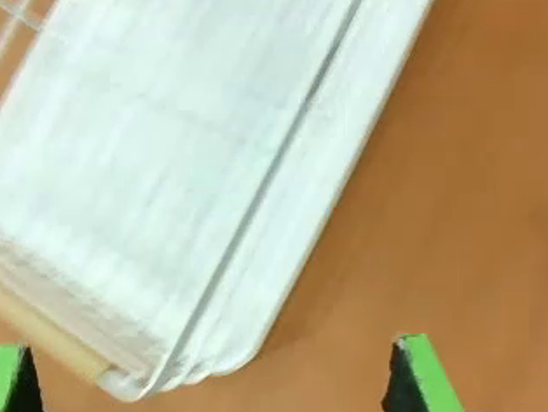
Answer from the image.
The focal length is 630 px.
Of the spot at pixel (x=6, y=233) and the spot at pixel (x=320, y=281), which sits deeper in the scene? Use a full sentence. Answer: For the spot at pixel (x=6, y=233) versus the spot at pixel (x=320, y=281), the deeper object is the spot at pixel (x=6, y=233).
Depth to the spot at pixel (x=334, y=75), please. Use a full sentence. Answer: In this image, the depth of the spot at pixel (x=334, y=75) is roughly 461 mm.
the depth at the spot at pixel (x=494, y=173)? Use a full sentence. Answer: The depth of the spot at pixel (x=494, y=173) is 427 mm.
What depth does the camera see the spot at pixel (x=285, y=67) at? Use a full sentence. Answer: The depth of the spot at pixel (x=285, y=67) is 492 mm.
Would you say the spot at pixel (x=147, y=164) lies more than 800 mm from where the camera is? Answer: no
The spot at pixel (x=311, y=119) — depth? Use a full sentence. Answer: The camera depth at the spot at pixel (x=311, y=119) is 461 mm.
What distance is there between the spot at pixel (x=285, y=67) and the spot at pixel (x=147, y=164)? Use a full sentence. Answer: Measured point to point, the spot at pixel (x=285, y=67) and the spot at pixel (x=147, y=164) are 138 mm apart.
how far is the spot at pixel (x=494, y=173) from the spot at pixel (x=320, y=281) in real life
Use a full sentence. Answer: The distance separating the spot at pixel (x=320, y=281) and the spot at pixel (x=494, y=173) is roughly 146 mm.
